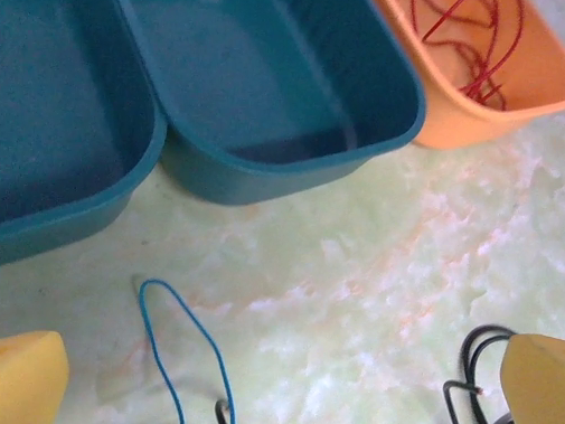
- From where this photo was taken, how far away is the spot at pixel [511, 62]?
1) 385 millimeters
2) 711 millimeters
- 1)
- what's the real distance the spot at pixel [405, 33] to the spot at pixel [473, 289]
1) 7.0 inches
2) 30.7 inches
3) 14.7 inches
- 1)
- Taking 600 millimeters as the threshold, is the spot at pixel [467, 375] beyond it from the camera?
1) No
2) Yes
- 1)
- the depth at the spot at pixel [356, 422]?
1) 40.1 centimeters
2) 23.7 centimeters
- 2)
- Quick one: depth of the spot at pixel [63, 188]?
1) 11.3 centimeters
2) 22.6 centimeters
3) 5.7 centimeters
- 2)
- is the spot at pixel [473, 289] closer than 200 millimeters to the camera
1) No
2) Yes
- 1)
